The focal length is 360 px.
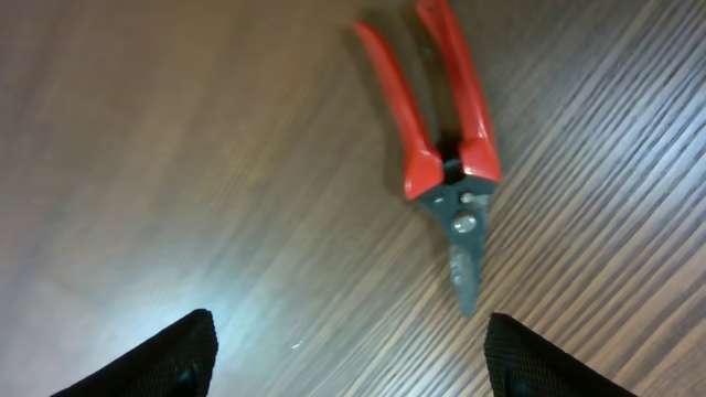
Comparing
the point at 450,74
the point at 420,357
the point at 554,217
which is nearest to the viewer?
the point at 450,74

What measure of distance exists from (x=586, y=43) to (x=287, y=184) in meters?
0.176

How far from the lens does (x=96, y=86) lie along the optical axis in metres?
0.210

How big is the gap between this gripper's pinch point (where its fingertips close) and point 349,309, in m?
0.135

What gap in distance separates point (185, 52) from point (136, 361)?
184 mm

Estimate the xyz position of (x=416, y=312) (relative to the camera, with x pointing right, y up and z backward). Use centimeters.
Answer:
(4.1, -7.1, -22.1)

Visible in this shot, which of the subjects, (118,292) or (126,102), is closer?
(126,102)

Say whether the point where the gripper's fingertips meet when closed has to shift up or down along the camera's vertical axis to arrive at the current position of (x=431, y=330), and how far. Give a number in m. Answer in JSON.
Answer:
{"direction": "down", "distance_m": 0.048}

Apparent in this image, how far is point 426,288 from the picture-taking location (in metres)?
0.218

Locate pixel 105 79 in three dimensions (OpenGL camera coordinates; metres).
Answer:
(-0.144, 0.069, -0.208)

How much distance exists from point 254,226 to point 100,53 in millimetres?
134

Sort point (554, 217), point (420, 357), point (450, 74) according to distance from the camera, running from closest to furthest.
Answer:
point (450, 74) < point (554, 217) < point (420, 357)

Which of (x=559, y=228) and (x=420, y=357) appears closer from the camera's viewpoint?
(x=559, y=228)

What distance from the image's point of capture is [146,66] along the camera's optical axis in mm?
205

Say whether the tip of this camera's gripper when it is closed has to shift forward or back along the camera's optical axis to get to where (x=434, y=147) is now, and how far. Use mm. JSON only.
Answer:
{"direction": "forward", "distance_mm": 93}

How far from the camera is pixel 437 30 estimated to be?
6.89 inches

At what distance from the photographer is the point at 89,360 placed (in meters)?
0.251

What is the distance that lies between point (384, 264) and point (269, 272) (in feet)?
0.236

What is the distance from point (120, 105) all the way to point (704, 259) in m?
0.347

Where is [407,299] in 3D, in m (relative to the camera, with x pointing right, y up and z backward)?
(0.036, -0.063, -0.220)

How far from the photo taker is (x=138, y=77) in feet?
0.677

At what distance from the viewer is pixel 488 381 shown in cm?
22.7

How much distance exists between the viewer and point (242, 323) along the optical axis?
23.4cm

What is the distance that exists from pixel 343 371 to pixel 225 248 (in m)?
0.111

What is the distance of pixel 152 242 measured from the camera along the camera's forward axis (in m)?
0.227

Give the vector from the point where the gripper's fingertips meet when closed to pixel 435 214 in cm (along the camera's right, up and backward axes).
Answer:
(4.7, 2.6, -10.0)
